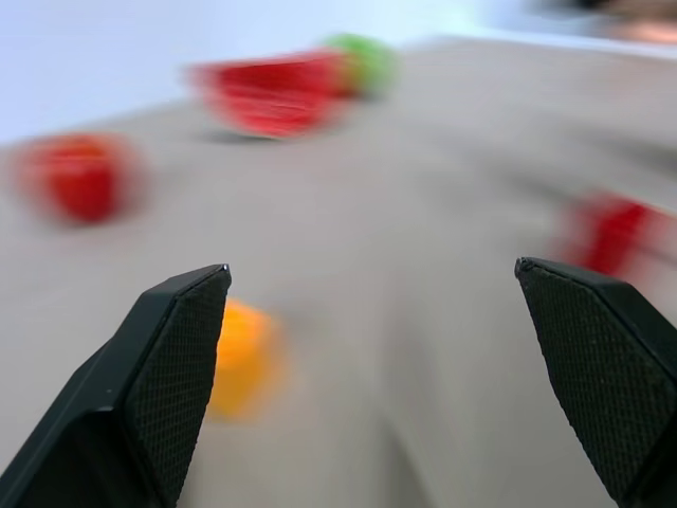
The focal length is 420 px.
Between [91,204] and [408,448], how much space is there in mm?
274

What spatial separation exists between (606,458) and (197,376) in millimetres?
74

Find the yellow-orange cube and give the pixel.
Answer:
[245, 355]

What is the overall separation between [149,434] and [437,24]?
958 millimetres

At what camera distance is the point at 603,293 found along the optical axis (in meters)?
0.072

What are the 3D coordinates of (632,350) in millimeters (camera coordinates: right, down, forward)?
(45, 15, 63)

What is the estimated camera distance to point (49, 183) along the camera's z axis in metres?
0.278

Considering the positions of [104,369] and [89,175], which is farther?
[89,175]

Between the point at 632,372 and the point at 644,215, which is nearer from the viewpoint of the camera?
the point at 632,372

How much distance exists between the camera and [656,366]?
0.194 ft

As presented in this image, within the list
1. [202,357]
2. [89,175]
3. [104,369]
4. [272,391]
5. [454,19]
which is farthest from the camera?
[454,19]

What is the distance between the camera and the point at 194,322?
0.078 metres

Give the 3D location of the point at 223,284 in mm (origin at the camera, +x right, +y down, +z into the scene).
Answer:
(-27, 7, 100)

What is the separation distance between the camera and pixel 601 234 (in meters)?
0.194

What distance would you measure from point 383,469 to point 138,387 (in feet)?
0.367

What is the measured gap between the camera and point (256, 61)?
390mm

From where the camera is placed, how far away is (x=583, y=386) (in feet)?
0.248

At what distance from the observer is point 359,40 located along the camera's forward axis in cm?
48.3
